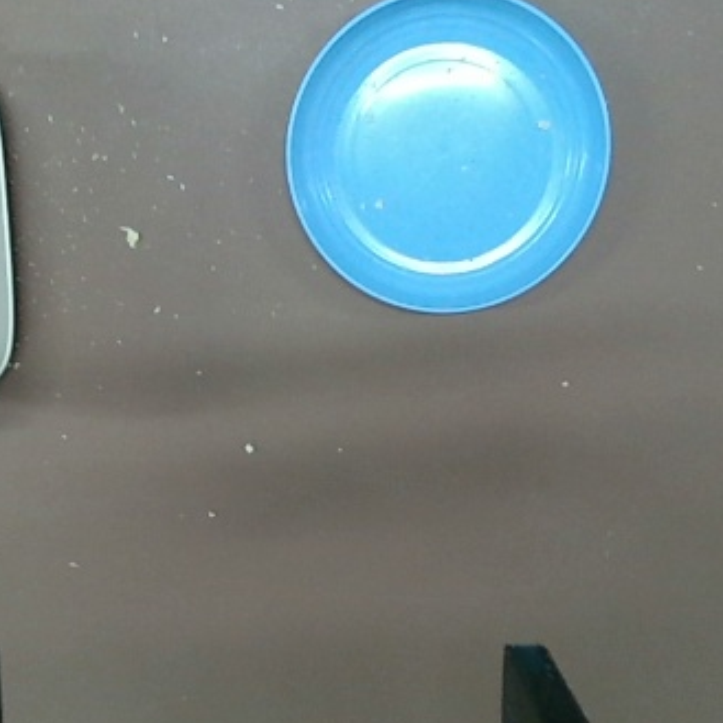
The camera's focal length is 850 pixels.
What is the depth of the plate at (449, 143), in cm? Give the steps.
Actual size ≈ 19.8 cm
Edge pixels: (286, 149), (609, 149)
Apparent size = 609 - 286 = 323 px
Distance from the camera = focal length * actual size / apparent size = 850 * 19.8 / 323 = 52.1 cm
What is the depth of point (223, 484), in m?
0.612
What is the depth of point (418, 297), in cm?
55.4
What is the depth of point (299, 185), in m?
0.540
